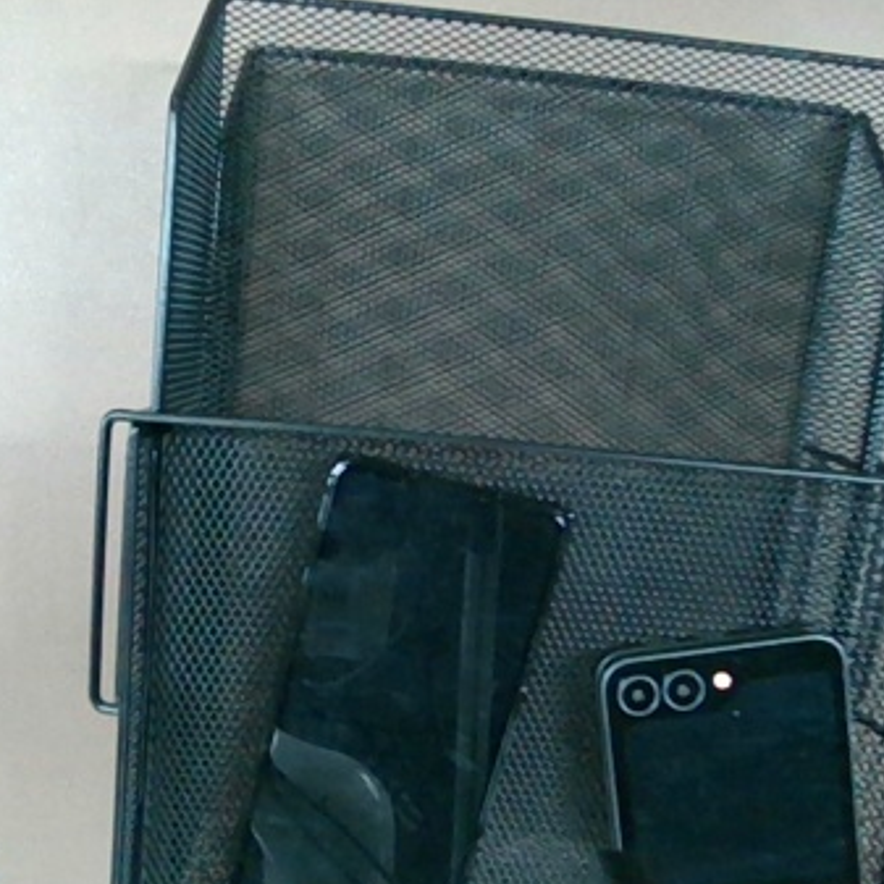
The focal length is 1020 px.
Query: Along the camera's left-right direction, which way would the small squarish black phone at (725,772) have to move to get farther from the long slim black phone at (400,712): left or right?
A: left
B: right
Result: B: right
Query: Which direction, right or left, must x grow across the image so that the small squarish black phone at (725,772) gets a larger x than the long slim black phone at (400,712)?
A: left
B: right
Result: B: right
